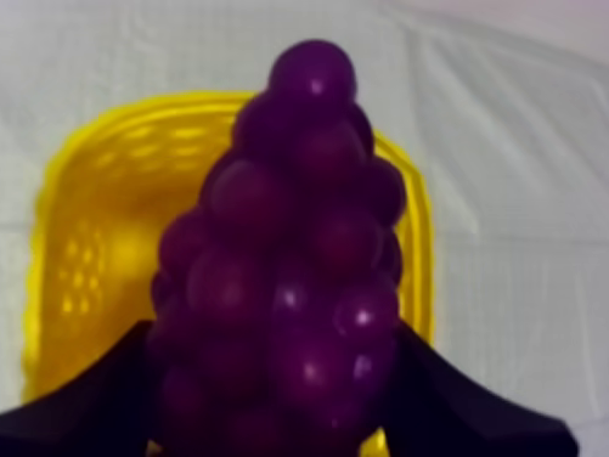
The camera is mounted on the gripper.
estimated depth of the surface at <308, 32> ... 33.3 cm
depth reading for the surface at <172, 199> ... 27.6 cm
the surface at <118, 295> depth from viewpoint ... 26.2 cm
